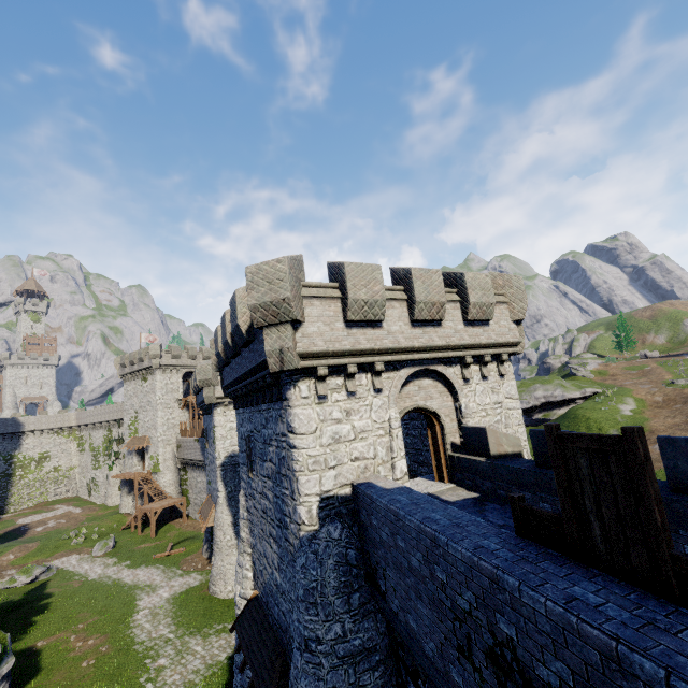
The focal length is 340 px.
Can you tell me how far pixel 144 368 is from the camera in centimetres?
4881

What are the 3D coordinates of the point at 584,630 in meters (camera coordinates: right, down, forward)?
(2.30, 2.74, 3.29)

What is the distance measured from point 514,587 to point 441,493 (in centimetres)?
741

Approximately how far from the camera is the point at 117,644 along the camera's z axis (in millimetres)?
20750

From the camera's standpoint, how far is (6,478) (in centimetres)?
5831

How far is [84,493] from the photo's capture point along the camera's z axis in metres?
64.1

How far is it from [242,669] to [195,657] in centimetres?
926

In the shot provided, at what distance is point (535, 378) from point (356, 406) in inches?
2295

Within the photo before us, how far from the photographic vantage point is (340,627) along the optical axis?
876 cm

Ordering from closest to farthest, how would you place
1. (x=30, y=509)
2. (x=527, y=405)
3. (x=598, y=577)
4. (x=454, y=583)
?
1. (x=598, y=577)
2. (x=454, y=583)
3. (x=527, y=405)
4. (x=30, y=509)

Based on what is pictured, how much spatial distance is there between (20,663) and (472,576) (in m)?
30.2

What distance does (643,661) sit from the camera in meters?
2.82

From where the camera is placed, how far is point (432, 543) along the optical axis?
590 centimetres

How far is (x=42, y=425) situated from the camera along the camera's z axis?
63219mm

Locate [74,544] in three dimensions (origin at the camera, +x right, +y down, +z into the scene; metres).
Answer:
(-31.07, 23.13, 39.69)

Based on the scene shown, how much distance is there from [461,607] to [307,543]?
17.4 feet

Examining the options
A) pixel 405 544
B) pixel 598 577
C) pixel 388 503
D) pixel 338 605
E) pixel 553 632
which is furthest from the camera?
pixel 338 605

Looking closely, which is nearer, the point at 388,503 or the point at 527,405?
the point at 388,503

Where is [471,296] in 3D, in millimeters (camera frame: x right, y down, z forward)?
(4704, -1767, 12703)

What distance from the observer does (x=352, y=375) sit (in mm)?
10781

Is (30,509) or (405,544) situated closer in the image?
(405,544)

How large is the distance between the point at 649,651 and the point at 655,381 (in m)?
63.6

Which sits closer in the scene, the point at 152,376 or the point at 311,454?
the point at 311,454
